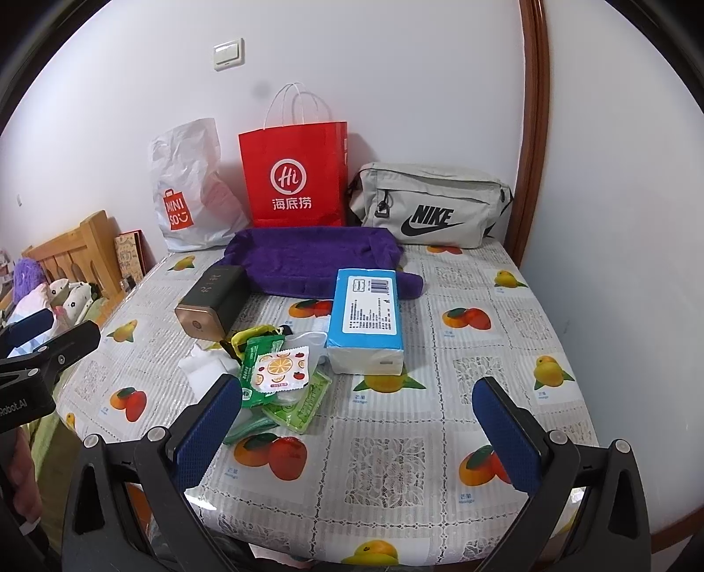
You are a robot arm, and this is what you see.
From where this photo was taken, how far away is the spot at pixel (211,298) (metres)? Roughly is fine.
0.36 metres

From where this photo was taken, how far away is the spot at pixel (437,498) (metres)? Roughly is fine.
0.20 metres

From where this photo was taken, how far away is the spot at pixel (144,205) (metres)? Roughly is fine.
0.69 metres

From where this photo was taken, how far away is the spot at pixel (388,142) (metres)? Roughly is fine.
0.60 metres

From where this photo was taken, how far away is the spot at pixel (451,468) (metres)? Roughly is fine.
0.23 metres

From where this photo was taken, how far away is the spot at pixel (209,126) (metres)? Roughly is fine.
0.44 metres

